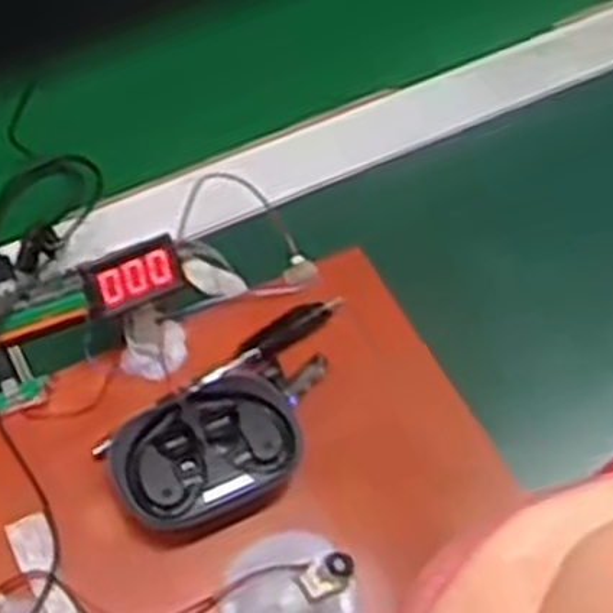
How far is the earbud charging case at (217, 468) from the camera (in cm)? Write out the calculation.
Endpoints: (116, 491), (297, 419)
Actual span: about 9.1 cm
Apparent span = sqrt((297 - 116)^2 + (491 - 419)^2) = 195 px
Focal length: about 1120 px
Depth = focal length * actual span / apparent span = 1120 * 9.1 / 195 = 52.3 cm
